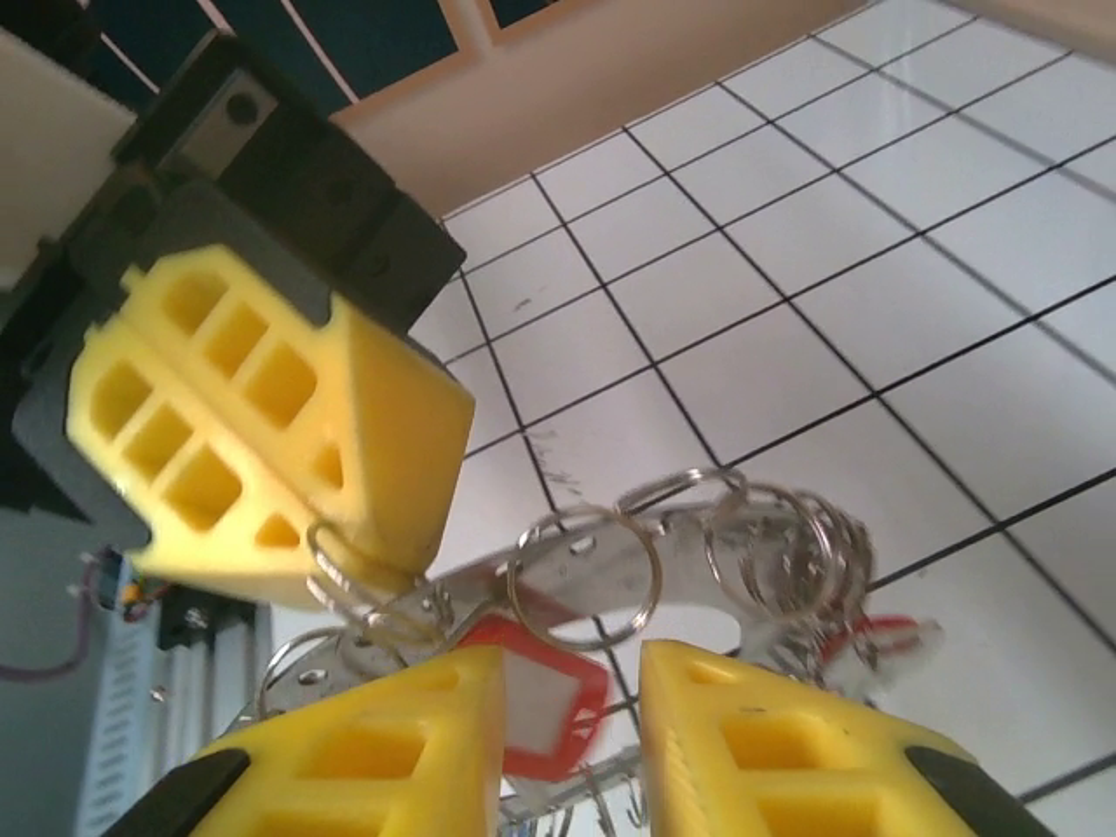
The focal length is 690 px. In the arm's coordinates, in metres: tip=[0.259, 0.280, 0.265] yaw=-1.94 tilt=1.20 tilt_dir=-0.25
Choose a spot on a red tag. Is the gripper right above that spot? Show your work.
Red tag: at (555, 687)
Spot straight below the gripper: below the picture
Offset right in the picture ≈ -0.009 m
Offset up in the picture ≈ 0.007 m
Picture right, in the arm's axes = (cos(yaw), sin(yaw)) = (cos(-1.94), sin(-1.94)) = (-0.361, -0.933)
Picture up, in the arm's axes = (-sin(yaw), cos(yaw)) = (0.933, -0.361)
Move = offset right × picture right + offset up × picture up = -0.009 × (-0.361, -0.933) + 0.007 × (0.933, -0.361) = (0.010, 0.006) m
Target = tip + move = (0.259, 0.280) + (0.010, 0.006) = (0.269, 0.286) m
Distance to move = √(0.010² + 0.006²) = 0.012 m
Lined up (within 0.02 m)? 0.012 < 0.02, so yes
